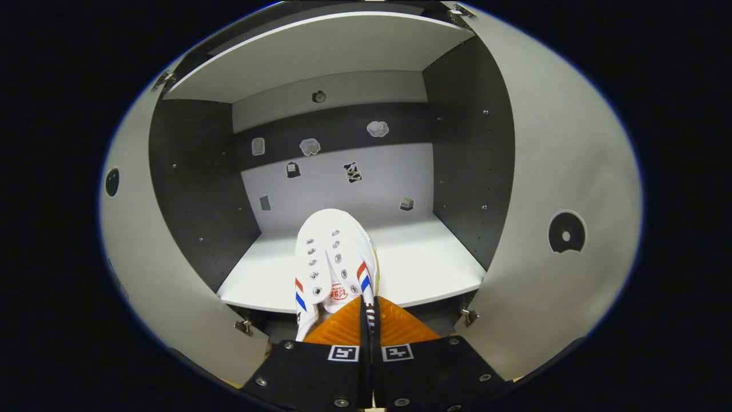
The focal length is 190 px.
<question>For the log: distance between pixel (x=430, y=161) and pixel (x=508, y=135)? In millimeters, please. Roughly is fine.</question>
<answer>274 mm</answer>
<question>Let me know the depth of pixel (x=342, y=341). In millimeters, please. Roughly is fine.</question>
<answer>75 mm</answer>
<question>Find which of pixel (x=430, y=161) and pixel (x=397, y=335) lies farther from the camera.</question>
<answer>pixel (x=430, y=161)</answer>
